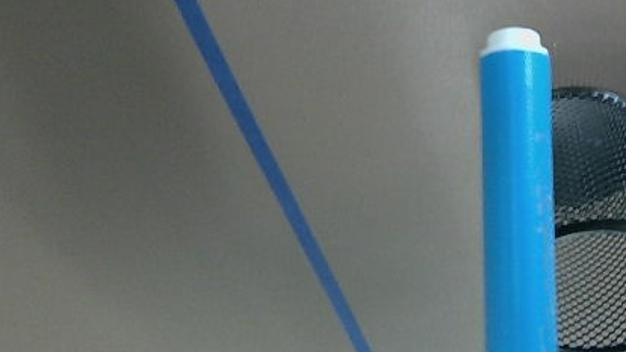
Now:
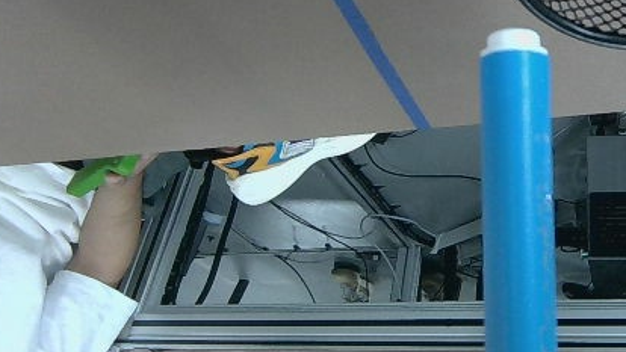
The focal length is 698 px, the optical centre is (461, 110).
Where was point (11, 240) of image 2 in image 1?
out of view
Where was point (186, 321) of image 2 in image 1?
out of view
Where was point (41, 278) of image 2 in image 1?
out of view
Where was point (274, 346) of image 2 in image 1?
out of view
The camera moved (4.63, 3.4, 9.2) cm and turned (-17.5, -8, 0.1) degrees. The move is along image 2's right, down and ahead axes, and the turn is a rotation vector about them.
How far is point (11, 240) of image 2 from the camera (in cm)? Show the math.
Match in image 1: out of view, so can't triangulate
Estimated depth ≈ 105.7 cm
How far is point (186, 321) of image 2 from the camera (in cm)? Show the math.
Match in image 1: out of view, so can't triangulate
Estimated depth ≈ 118.8 cm
